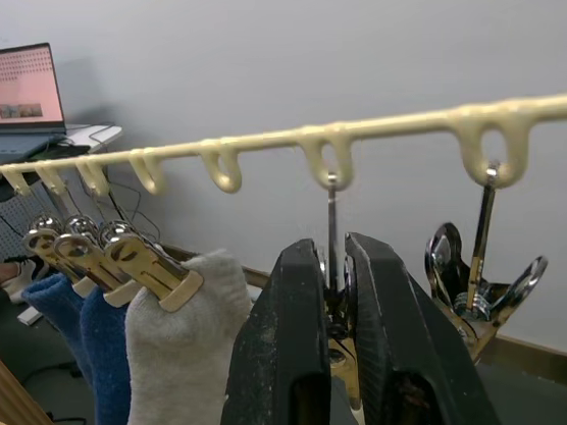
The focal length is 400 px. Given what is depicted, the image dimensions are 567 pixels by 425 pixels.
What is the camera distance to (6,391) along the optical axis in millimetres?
512

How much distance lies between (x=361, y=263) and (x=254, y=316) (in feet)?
0.085

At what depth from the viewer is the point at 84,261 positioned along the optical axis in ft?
0.496

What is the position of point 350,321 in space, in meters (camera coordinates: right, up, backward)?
(0.015, -0.025, -0.092)

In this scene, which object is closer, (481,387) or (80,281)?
(481,387)

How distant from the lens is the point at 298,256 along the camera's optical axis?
0.279 ft

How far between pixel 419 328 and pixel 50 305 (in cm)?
19.9

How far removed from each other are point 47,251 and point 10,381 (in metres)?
0.490

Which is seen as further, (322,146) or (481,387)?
(322,146)

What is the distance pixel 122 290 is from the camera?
0.156 metres

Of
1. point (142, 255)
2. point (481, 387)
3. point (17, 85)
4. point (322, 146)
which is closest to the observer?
point (481, 387)

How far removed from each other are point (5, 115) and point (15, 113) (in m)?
0.046

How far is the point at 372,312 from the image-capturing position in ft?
0.234

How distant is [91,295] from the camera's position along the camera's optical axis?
16.6 cm

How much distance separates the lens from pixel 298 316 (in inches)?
2.67

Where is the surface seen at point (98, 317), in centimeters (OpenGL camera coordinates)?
(-7.7, -4.4, -16.8)

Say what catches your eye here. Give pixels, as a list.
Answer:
- hanger clip (328,299)

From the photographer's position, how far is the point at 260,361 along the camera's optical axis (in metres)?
0.063
